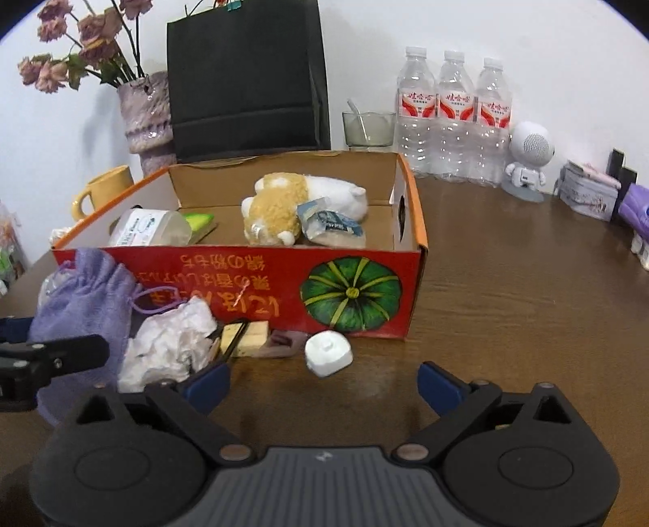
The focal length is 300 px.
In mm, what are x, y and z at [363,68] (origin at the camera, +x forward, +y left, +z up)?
(404, -64, 375)

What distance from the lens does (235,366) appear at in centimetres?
18.8

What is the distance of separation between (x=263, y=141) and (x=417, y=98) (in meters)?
0.245

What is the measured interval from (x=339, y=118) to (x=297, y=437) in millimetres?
500

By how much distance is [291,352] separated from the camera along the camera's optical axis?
191mm

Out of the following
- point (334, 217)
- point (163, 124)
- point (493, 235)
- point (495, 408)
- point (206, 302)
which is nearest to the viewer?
point (495, 408)

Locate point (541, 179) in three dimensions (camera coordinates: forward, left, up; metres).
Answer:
(0.395, -0.370, 0.192)

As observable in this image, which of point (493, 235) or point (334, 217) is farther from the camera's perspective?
point (493, 235)

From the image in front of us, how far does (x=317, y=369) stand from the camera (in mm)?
179

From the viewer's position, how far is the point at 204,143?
0.426 meters

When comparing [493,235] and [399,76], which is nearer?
[493,235]

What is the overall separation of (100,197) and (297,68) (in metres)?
0.402

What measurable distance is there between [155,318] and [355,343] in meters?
0.137

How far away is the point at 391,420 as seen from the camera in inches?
6.05

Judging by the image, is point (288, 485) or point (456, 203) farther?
point (456, 203)

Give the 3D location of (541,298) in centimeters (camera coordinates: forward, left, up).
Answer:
(22.1, -19.3, -0.6)

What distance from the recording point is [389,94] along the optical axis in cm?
42.6

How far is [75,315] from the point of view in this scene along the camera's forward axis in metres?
0.144

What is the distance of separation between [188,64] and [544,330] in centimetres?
57.4

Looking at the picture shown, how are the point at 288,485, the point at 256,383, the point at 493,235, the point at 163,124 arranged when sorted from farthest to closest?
1. the point at 163,124
2. the point at 493,235
3. the point at 256,383
4. the point at 288,485

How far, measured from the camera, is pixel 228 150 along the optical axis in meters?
0.428

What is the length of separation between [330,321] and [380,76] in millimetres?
446

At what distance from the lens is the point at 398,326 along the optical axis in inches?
7.36
